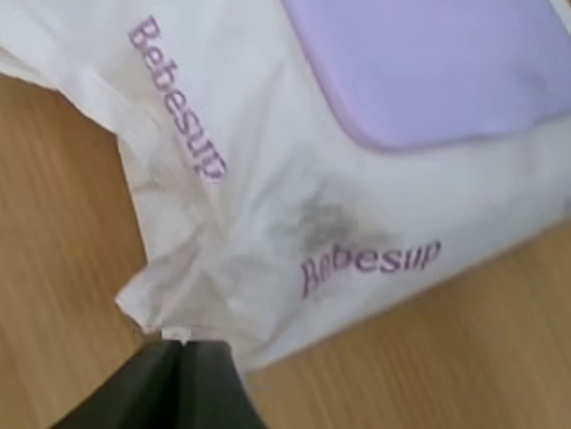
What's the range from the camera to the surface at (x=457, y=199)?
19.3 cm
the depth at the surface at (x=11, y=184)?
20.5 cm
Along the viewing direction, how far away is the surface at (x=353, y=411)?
23.5 cm
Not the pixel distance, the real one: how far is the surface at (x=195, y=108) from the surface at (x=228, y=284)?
4.2 cm
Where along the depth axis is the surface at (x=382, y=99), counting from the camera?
17.7 cm
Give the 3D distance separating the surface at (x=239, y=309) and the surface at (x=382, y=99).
6.3 cm
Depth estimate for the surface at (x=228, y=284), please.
16.6 cm
